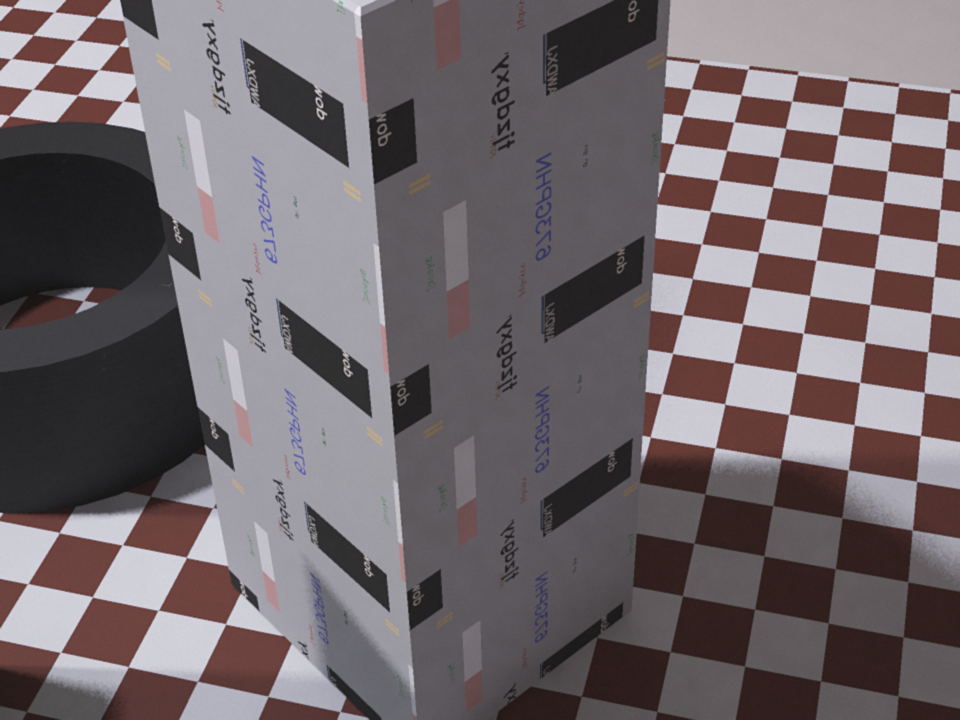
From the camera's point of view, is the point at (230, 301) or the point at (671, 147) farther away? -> The point at (671, 147).
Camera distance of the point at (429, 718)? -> About 13.2in.
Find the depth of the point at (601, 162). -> About 11.0in.
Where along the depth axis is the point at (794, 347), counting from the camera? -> About 17.6in.
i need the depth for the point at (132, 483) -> About 16.2in.
